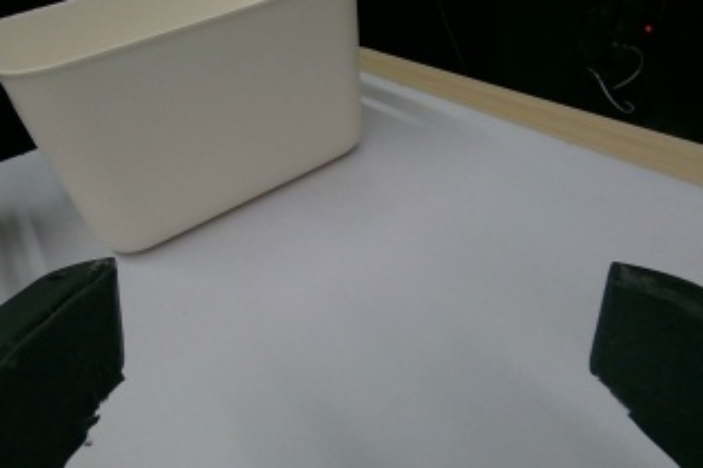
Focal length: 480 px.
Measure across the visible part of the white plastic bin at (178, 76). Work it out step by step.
Actual span: about 23.4 cm
Edges: (35, 143), (356, 57)
Span in pixels = sqrt((356 - 35)^2 + (143 - 57)^2) = 332 px
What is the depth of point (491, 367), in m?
0.244
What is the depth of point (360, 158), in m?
0.415
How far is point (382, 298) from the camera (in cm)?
29.0
